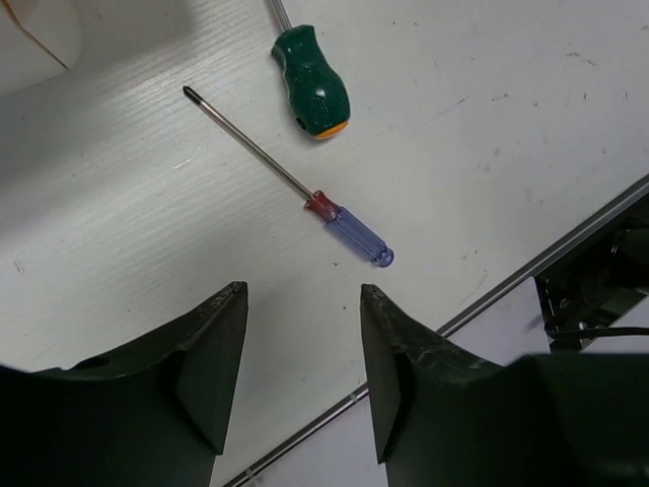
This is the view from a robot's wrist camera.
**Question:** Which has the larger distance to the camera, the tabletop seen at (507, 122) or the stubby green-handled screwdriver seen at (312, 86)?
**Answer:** the tabletop

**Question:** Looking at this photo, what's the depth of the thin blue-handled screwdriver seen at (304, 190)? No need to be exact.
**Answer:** 10 inches

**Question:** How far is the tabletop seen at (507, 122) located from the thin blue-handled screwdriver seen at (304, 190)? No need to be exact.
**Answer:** 7 inches

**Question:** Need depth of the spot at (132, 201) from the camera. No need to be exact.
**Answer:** 9 inches

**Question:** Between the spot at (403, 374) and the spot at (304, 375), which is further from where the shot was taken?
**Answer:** the spot at (304, 375)

